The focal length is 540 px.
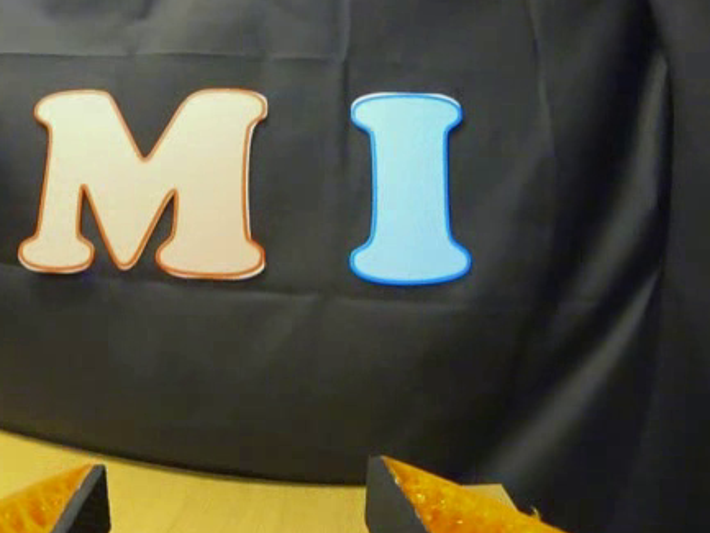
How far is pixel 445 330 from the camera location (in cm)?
71.9

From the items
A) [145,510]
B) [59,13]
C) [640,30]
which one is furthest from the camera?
[640,30]

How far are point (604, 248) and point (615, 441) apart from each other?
36.9 centimetres

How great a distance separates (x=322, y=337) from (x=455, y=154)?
13.46 inches

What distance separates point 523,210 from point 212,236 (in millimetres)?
442

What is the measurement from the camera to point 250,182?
691mm

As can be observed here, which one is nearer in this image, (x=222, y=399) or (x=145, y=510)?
(x=145, y=510)

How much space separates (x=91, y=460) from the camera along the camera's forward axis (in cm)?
66.0

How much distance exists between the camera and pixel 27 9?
2.056 ft

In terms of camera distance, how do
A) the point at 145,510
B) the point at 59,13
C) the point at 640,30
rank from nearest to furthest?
1. the point at 145,510
2. the point at 59,13
3. the point at 640,30

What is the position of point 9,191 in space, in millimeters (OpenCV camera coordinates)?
(-501, -123, 631)

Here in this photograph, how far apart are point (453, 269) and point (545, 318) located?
0.567 feet

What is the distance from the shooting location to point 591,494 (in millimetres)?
778

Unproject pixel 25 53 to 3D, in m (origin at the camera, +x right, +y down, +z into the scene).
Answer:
(-0.498, -0.381, 0.626)

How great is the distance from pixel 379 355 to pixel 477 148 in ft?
1.169

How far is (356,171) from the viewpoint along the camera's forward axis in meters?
0.708

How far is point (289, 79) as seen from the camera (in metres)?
0.699

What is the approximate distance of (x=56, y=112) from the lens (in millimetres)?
638

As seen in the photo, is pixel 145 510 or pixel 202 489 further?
pixel 202 489

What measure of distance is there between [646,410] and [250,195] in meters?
0.743

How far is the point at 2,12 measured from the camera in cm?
61.7

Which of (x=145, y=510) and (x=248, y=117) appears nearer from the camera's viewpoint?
(x=145, y=510)

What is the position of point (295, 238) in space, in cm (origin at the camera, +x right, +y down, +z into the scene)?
(-7.9, -4.2, 69.8)
